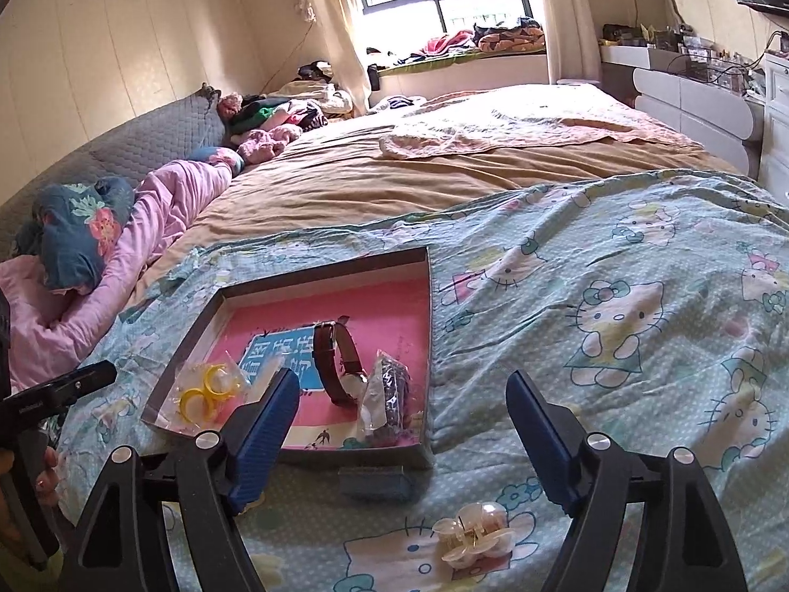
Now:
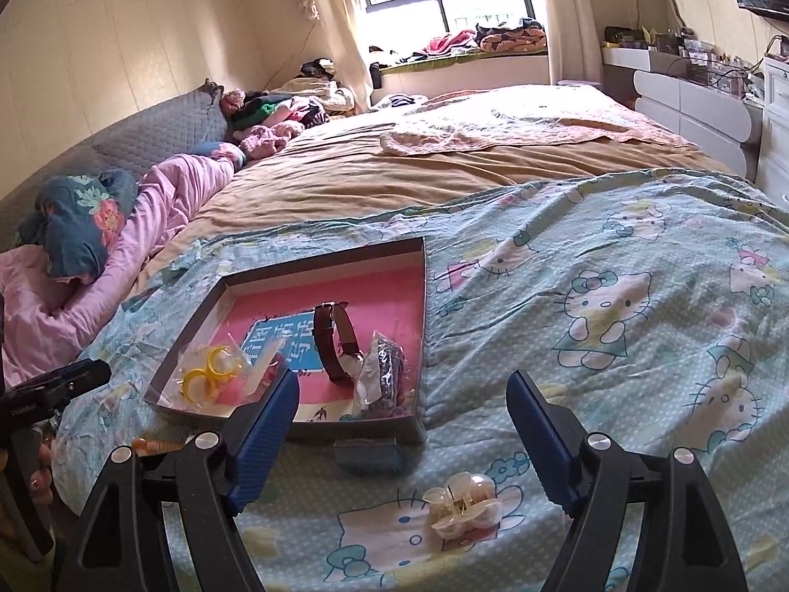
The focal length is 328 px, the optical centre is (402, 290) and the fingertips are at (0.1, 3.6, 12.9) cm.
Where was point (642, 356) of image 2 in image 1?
[656, 372]
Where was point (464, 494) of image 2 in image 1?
[476, 524]
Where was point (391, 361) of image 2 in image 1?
[397, 383]
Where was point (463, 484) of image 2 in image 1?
[475, 514]
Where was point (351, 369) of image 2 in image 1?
[354, 390]
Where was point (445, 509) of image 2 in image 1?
[456, 540]
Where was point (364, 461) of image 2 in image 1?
[369, 490]
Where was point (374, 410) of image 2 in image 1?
[379, 437]
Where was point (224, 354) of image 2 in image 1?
[221, 373]
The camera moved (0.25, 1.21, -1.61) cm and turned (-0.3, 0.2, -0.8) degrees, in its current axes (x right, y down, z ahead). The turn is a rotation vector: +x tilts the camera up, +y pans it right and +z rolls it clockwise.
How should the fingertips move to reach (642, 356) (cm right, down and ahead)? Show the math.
Match in image 1: (656, 372)
Lens distortion: too large to triangulate
Estimated depth ≈ 21.2 cm
Right of the camera ≈ 19.6 cm
Down from the camera ≈ 5.4 cm
From the fingertips = (right, down, depth) - fingertips = (19.6, 5.4, 21.2) - (0.1, 3.6, 12.9) = (19.5, 1.8, 8.3) cm
If I closed now, would that point be between the fingertips? no
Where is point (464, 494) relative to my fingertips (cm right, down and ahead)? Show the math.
Match in image 1: (476, 524)
Lens distortion: too large to triangulate
Estimated depth ≈ 16.4 cm
Right of the camera ≈ 3.7 cm
Down from the camera ≈ 12.0 cm
From the fingertips = (right, down, depth) - fingertips = (3.7, 12.0, 16.4) - (0.1, 3.6, 12.9) = (3.6, 8.4, 3.5) cm
If I closed now, would that point be between the fingertips? no
